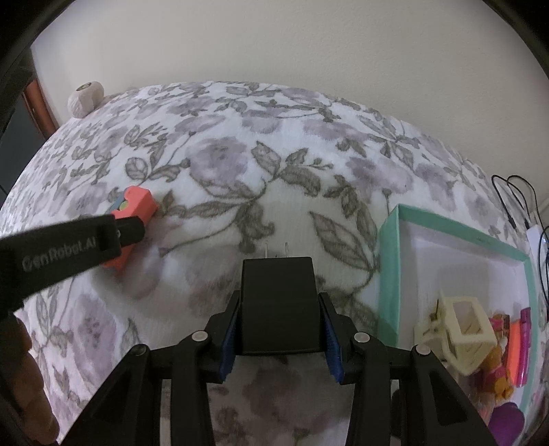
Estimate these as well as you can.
The actual distance between the teal box seen at 394,268 and the black plug adapter seen at 278,306 is close to 72 millimetres.
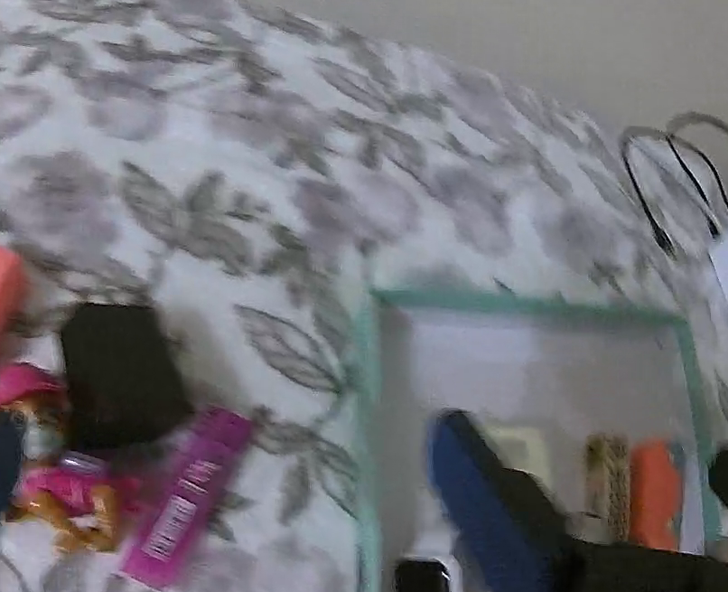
The actual distance between pixel 43,249 and the magenta tube seen at 189,493 is close to 134 millimetres.
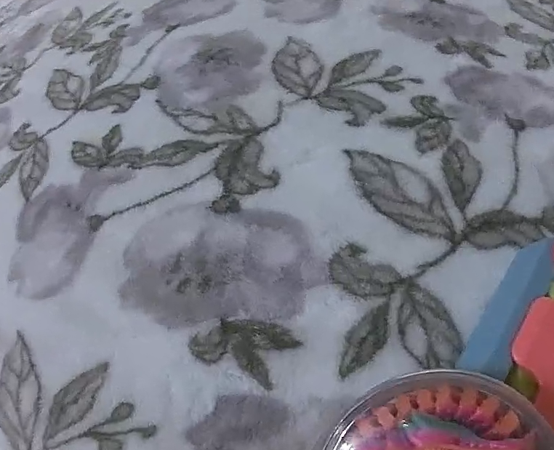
The actual distance between pixel 48,59 and pixel 455,272 is close to 305 millimetres.
